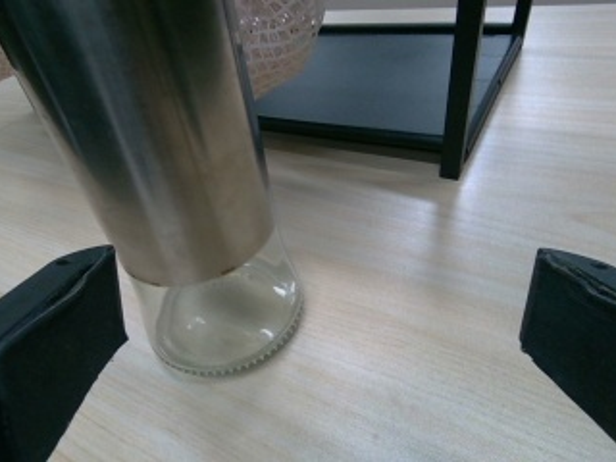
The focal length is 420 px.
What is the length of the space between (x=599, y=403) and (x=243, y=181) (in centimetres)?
9.7

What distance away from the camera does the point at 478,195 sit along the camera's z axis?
0.225m

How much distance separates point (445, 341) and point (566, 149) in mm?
156

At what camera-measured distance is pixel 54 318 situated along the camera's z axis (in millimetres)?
61

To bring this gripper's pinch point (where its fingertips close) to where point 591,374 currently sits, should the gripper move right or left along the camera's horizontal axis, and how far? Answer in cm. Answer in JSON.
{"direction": "right", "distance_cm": 5.1}

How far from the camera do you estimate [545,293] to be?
0.290 ft

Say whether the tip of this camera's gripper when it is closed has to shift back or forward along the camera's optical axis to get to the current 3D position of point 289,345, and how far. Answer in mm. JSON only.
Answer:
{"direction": "forward", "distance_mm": 54}

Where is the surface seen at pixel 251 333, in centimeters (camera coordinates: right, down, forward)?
(-2.2, 4.0, 16.0)

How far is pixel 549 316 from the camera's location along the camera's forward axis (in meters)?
0.088

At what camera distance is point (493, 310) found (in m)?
0.170

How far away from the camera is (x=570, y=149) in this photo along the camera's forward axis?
9.72 inches

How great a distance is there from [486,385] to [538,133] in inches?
7.03

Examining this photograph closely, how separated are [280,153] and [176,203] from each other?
0.561ft

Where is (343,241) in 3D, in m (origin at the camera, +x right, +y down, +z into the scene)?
(0.017, 0.005, 0.209)

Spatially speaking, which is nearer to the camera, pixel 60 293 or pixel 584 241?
pixel 60 293

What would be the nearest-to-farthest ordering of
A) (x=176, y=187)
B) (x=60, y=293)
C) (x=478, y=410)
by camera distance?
1. (x=60, y=293)
2. (x=176, y=187)
3. (x=478, y=410)

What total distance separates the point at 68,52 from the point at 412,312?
0.146 metres

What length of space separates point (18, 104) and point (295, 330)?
41.3cm

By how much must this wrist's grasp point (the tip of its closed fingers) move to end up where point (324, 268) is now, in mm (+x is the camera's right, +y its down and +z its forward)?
(6, 11, 84)

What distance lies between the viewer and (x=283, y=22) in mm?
192

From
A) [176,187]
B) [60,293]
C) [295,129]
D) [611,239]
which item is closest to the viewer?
[60,293]

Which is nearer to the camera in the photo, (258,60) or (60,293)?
(60,293)

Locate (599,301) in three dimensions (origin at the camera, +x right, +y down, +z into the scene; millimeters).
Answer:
(51, 12, 77)

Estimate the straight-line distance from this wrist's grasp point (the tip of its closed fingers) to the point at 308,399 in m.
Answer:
0.065

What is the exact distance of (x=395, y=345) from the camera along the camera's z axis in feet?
0.533

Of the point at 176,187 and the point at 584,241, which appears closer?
the point at 176,187

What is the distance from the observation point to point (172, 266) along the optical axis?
0.127 m
